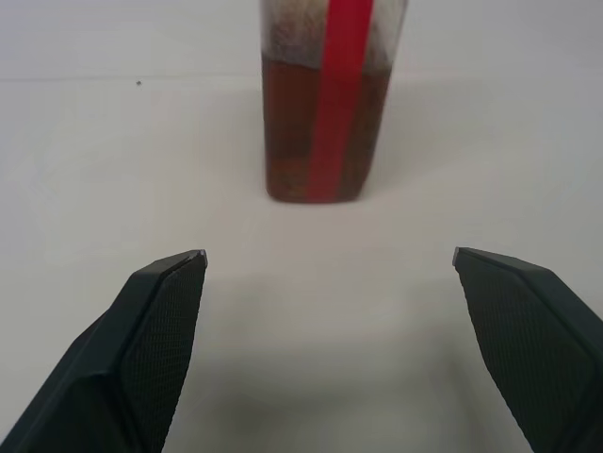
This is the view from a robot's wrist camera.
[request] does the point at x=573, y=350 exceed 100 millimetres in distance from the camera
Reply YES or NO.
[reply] NO
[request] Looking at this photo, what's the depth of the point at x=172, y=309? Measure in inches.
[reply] 3.0 inches
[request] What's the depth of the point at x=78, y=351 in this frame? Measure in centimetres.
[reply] 6.1 centimetres
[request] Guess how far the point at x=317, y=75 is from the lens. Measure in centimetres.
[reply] 11.6 centimetres
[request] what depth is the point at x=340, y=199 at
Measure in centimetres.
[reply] 15.8 centimetres
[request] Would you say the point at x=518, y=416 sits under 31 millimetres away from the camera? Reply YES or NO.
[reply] NO
